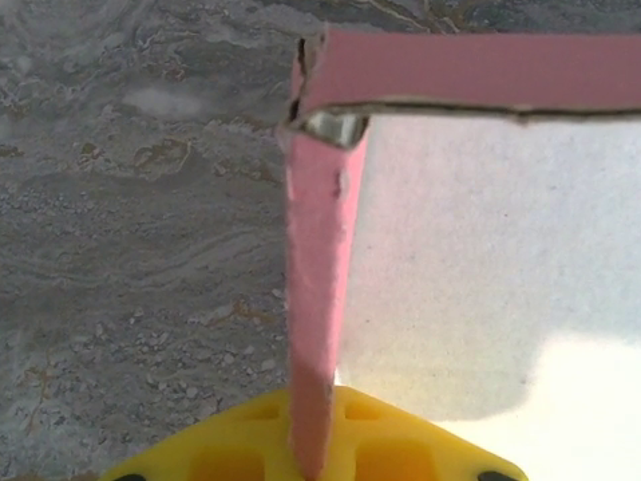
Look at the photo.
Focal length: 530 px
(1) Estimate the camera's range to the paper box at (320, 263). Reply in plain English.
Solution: The distance from the camera to the paper box at (320, 263) is 5.0 centimeters.
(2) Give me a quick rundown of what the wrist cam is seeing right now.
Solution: An open pink cardboard box or tray with a whitish interior fills the right side, with its corner and worn edges in view. It's on a grey, veined stone-look surface, and yellow gripper parts show at the bottom. Bright light falls on the lower right of the interior.
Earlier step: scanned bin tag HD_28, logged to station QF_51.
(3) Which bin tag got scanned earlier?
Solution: HD_28
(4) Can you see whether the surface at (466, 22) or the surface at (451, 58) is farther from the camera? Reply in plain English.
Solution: Ranking the surface at (466, 22) and the surface at (451, 58) by depth, the farther comes out as the surface at (466, 22).
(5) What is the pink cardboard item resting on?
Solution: It's resting on a grey, marbled stone-look surface.
